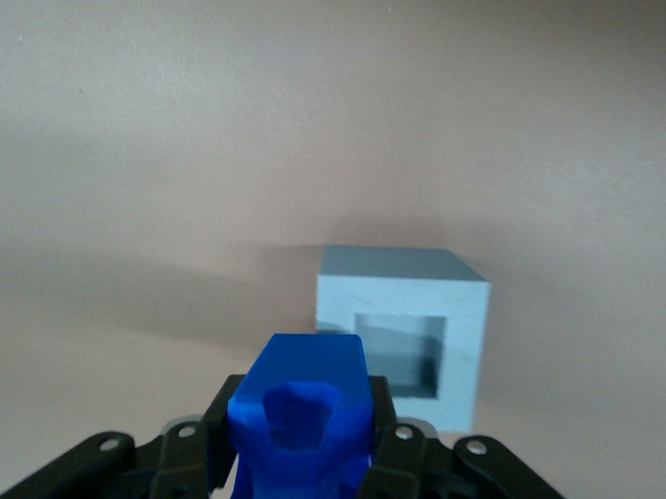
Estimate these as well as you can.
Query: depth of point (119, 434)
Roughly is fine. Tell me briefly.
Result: Around 102 mm.
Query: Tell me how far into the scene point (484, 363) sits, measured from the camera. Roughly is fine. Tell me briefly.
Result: The depth is 306 mm.
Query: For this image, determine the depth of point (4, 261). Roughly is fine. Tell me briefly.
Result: Depth: 290 mm.
